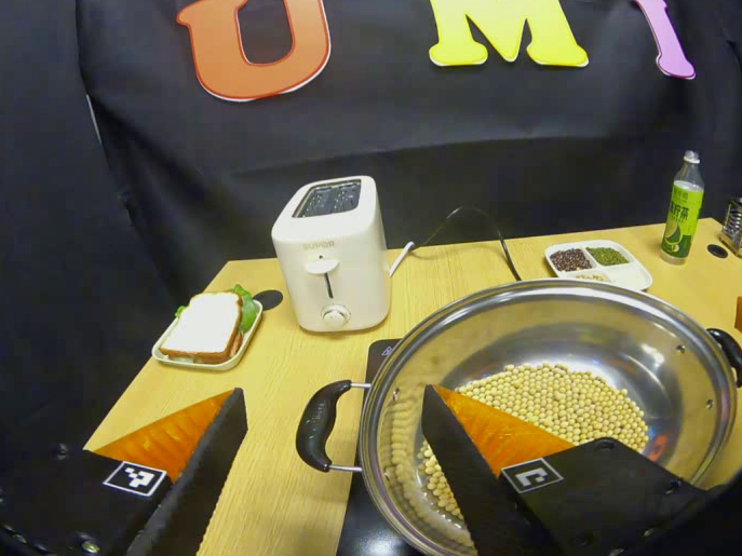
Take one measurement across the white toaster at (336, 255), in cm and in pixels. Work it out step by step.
Real span ≈ 12.3 cm
Edge pixels: (279, 264), (385, 248)
Span in pixels = √((385 - 279)² + (264 - 248)²) = 107 px
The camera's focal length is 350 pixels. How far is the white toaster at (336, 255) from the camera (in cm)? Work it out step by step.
Distance from the camera = focal length · real span / span in pixels = 350 · 12.3 / 107 = 40.2 cm
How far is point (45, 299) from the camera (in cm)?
48.2
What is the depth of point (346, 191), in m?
0.484
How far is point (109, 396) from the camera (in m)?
0.580
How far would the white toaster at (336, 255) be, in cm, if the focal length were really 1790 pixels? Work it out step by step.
Distance from the camera = focal length · real span / span in pixels = 1790 · 12.3 / 107 = 205.8 cm
